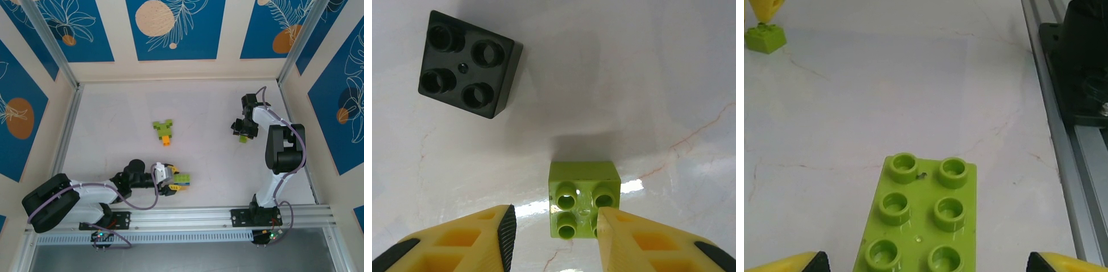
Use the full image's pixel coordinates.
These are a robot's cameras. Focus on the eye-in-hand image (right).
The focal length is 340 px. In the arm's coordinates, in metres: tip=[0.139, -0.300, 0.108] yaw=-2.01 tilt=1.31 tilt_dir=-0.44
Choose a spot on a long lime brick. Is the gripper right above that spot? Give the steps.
Long lime brick: pixel (917, 269)
Going straight down, the gripper lands at: (928, 269)
Error right in the image ≈ -0.003 m
Error up in the image ≈ -0.004 m
Image right, in the arm's axes = (cos(yaw), sin(yaw)) = (cos(-2.01), sin(-2.01)) = (-0.425, -0.905)
Image up, in the arm's axes = (-sin(yaw), cos(yaw)) = (0.905, -0.425)
Move = error right × image right + error up × image up = -0.003 × (-0.425, -0.905) + (-0.004) × (0.905, -0.425) = (-0.002, 0.004) m
New position = tip + move = (0.139, -0.300) + (-0.002, 0.004) = (0.137, -0.296) m
Distance to move = √((-0.002)² + 0.004²) = 0.004 m
Lined up (within 0.02 m)? 0.004 < 0.02, so yes
